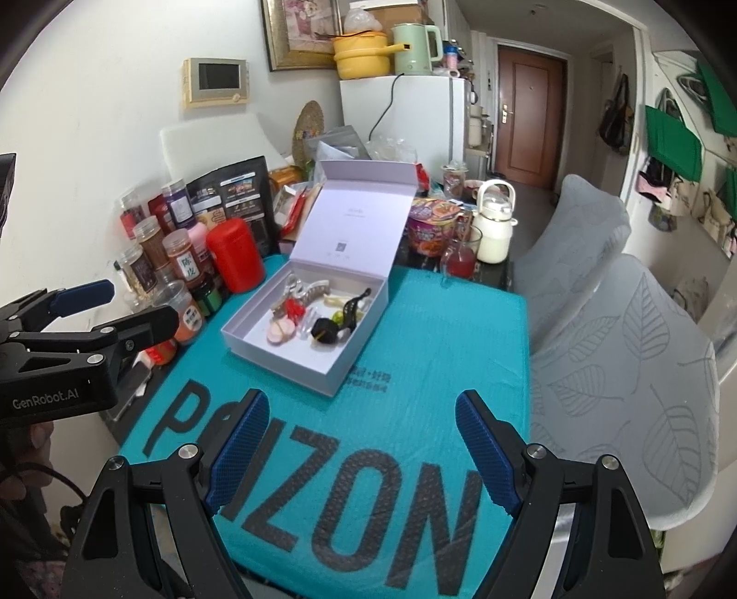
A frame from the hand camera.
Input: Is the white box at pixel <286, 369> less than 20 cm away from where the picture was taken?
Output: No.
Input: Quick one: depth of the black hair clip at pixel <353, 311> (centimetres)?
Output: 49
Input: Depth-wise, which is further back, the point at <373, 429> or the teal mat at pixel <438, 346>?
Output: teal mat at pixel <438, 346>
